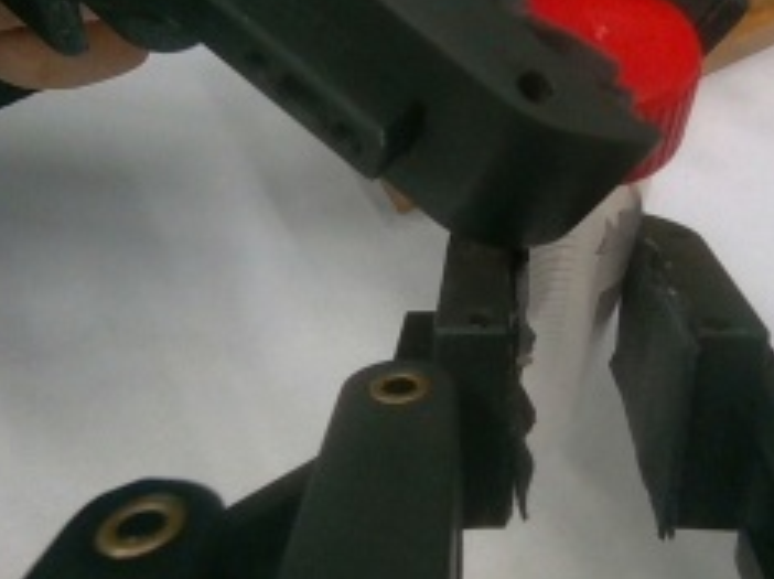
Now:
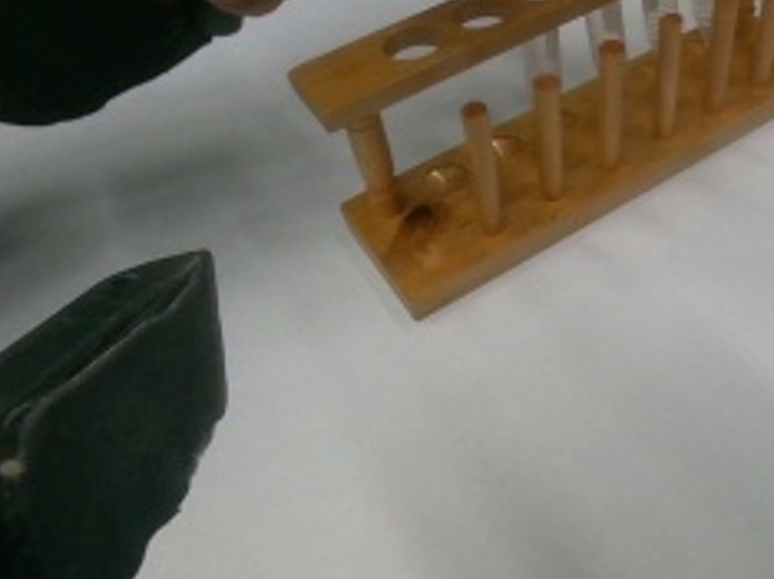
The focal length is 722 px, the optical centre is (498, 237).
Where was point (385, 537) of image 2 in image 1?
hidden
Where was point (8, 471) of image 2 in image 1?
on the gripper
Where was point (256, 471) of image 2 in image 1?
[215, 364]
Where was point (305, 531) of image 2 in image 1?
[268, 433]
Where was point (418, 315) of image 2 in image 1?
[406, 207]
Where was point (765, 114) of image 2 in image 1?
out of view
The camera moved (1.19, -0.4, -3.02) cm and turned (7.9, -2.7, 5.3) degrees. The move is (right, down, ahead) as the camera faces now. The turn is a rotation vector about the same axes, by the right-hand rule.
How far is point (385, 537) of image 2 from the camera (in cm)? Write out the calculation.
Match in image 1: hidden, so can't triangulate
Estimated depth ≈ 22.6 cm
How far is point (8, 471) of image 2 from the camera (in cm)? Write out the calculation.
Match in image 1: it moves with the camera, so can't triangulate
Estimated depth ≈ 5.5 cm
